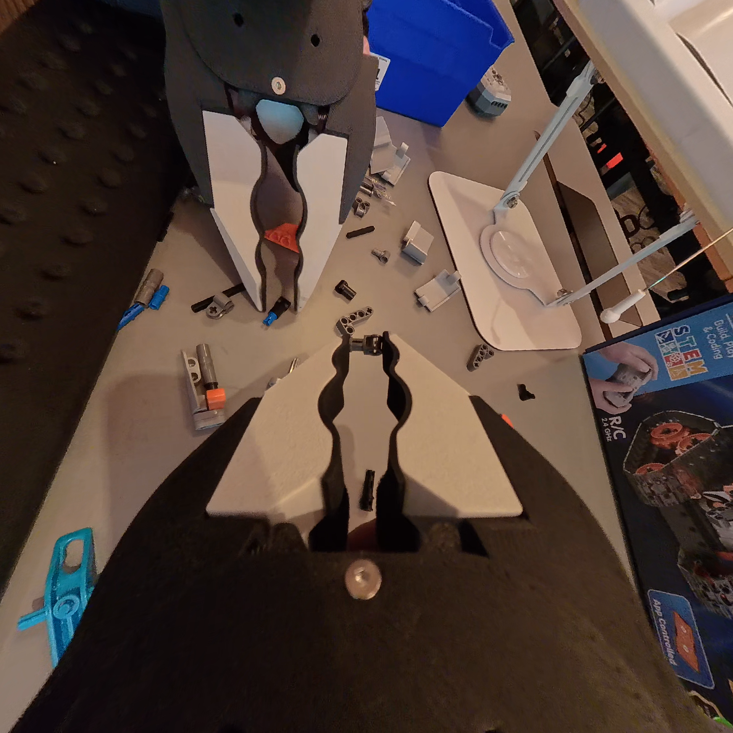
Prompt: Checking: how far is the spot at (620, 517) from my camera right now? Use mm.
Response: 283 millimetres.

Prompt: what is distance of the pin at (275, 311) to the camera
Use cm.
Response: 20.6 centimetres.

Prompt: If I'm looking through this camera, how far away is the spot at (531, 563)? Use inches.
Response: 2.2 inches.

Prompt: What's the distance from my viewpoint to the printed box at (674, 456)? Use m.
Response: 0.257 metres.

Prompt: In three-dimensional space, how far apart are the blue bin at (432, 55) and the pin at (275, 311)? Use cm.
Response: 32.6 centimetres.

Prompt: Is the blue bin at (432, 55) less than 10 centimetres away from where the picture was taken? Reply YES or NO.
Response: NO.

